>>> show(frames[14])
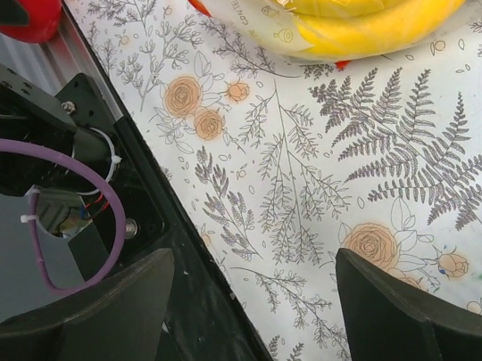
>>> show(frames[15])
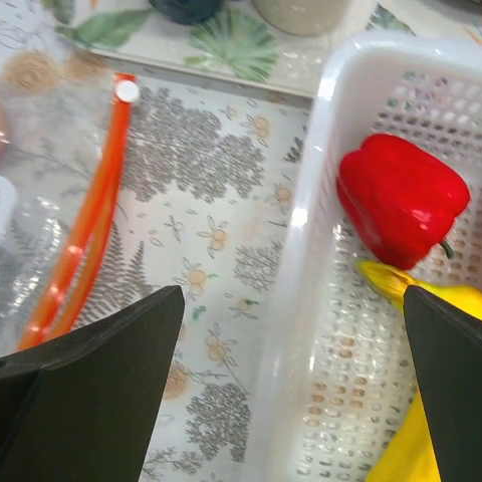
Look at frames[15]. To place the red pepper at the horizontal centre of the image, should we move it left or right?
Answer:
Left.
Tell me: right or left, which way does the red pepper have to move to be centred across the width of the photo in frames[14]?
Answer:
Right.
